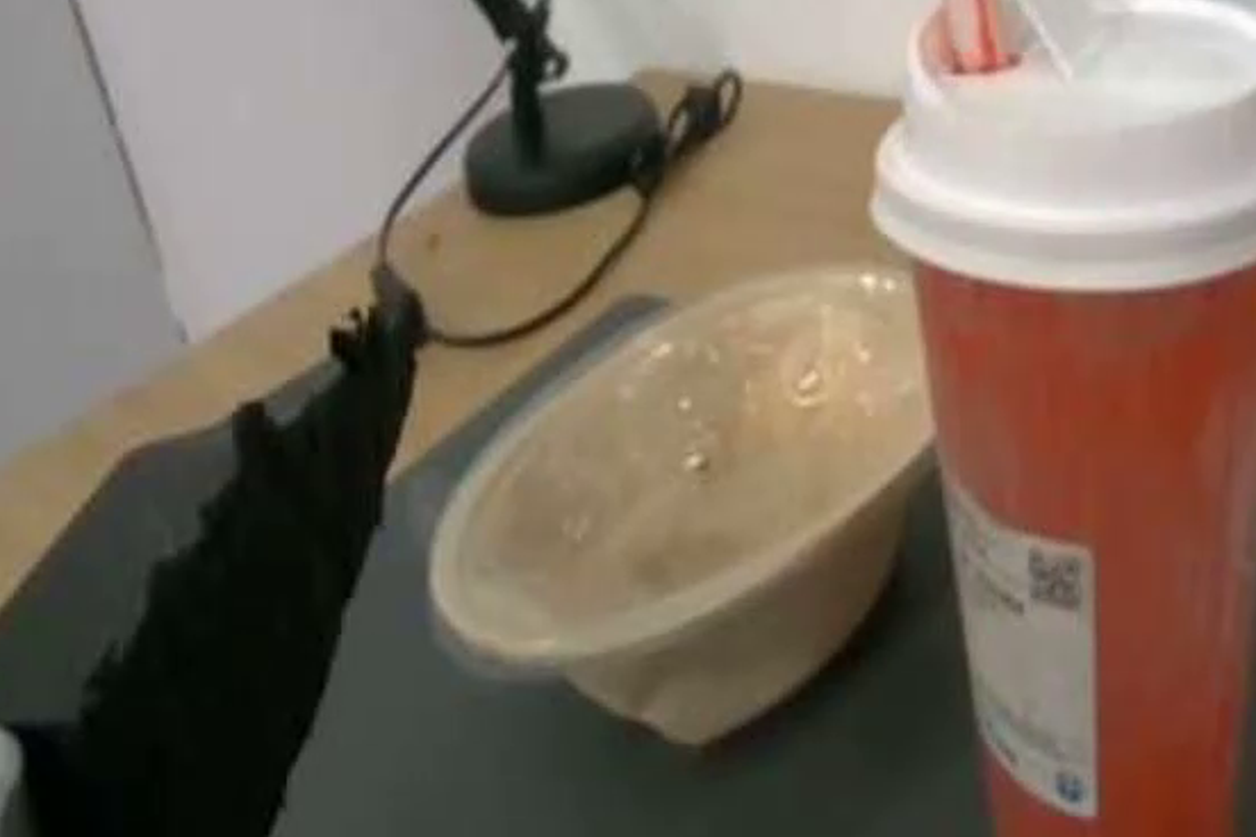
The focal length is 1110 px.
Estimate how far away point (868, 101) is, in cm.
80.9
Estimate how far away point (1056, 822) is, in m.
0.249
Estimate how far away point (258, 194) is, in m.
1.048
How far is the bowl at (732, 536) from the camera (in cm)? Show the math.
True size ≈ 13.7 cm
Opposite edges: (604, 355), (823, 663)
Size in pixels = √((823 − 604)² + (663 − 355)²) = 378 px
Distance from the camera = focal length × true size / size in pixels = 1110 × 13.7 / 378 = 40.2 cm
